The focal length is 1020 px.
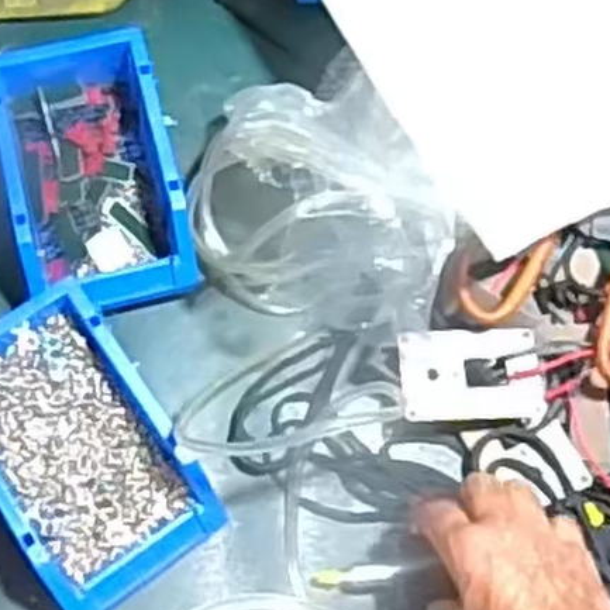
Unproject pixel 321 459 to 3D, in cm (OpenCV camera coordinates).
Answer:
(1.0, 10.4, 70.5)

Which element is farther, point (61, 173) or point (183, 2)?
point (183, 2)

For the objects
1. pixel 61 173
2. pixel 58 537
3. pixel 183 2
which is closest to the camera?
pixel 58 537

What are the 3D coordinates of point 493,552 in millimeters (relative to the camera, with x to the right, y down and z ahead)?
(99, 132, 573)

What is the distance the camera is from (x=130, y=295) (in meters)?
0.689

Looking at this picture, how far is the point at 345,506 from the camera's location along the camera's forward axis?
705 millimetres

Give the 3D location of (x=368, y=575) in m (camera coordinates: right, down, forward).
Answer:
(0.039, 0.172, 0.676)

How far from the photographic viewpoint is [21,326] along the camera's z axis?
0.649 meters

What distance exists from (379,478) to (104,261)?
0.239m

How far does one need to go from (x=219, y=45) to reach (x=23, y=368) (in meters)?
0.313

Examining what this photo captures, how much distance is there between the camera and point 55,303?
657 millimetres

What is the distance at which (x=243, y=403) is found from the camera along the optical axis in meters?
0.710

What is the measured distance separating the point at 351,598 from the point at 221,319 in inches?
8.08

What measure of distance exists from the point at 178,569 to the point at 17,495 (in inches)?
4.59

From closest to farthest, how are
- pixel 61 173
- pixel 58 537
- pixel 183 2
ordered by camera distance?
pixel 58 537 < pixel 61 173 < pixel 183 2

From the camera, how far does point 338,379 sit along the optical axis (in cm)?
72.0

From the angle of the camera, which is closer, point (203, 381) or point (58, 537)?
point (58, 537)

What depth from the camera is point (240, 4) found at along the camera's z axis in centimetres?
80.4

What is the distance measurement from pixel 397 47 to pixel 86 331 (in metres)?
0.278

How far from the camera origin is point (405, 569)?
2.143 feet

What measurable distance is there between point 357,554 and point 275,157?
0.278 metres

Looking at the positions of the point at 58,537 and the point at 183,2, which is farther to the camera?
the point at 183,2

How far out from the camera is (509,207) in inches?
25.67
